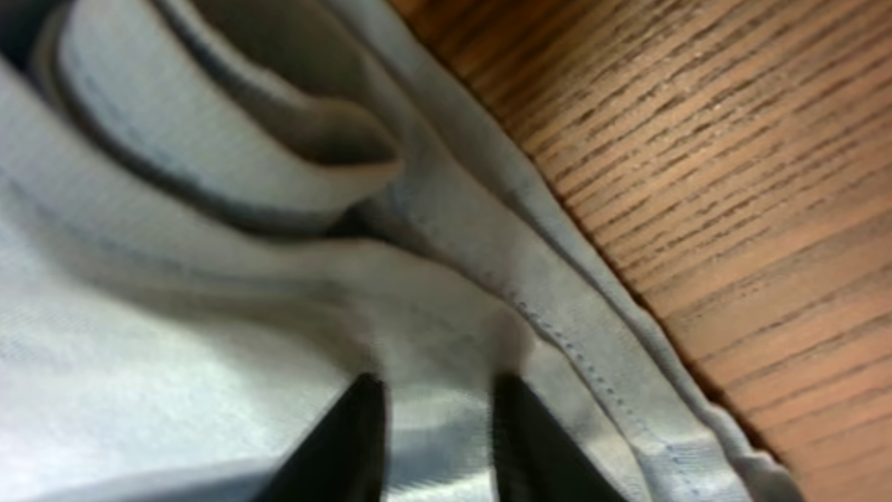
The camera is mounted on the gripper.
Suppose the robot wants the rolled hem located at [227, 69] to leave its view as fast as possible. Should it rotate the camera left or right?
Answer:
right
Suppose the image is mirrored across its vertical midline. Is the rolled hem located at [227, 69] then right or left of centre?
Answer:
right
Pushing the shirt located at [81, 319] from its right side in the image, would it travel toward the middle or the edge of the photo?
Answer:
the edge
